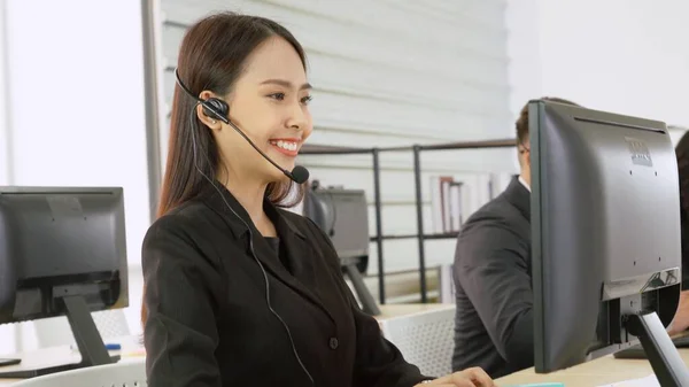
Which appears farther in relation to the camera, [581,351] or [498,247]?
[498,247]

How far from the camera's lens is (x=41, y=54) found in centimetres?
423

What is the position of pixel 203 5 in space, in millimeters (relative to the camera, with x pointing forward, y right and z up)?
(4598, -633, 848)

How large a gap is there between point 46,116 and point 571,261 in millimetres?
3233

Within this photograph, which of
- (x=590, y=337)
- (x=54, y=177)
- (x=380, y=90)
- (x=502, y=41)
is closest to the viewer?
(x=590, y=337)

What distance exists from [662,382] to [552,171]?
387 millimetres

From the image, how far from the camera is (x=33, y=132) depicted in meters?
4.19

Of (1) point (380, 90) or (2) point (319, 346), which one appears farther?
(1) point (380, 90)

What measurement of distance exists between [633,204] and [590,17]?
523 cm

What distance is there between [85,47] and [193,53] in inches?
110

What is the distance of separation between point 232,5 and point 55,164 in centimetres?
108

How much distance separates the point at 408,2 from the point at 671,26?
1.64 m

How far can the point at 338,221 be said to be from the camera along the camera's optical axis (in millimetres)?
4445

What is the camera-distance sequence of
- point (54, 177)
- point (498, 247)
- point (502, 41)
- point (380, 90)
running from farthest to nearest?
point (502, 41)
point (380, 90)
point (54, 177)
point (498, 247)

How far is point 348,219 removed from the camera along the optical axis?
4.52 meters

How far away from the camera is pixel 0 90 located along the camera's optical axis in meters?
4.08

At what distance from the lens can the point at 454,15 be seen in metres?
6.46

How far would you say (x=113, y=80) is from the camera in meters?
4.49

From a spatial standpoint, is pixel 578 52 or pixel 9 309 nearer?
pixel 9 309

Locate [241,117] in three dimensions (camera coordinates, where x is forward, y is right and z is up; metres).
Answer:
(1.71, -0.17, 0.13)

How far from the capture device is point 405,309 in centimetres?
433

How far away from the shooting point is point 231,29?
68.2 inches

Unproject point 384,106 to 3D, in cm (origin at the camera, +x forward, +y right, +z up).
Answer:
(575, 22, 49)
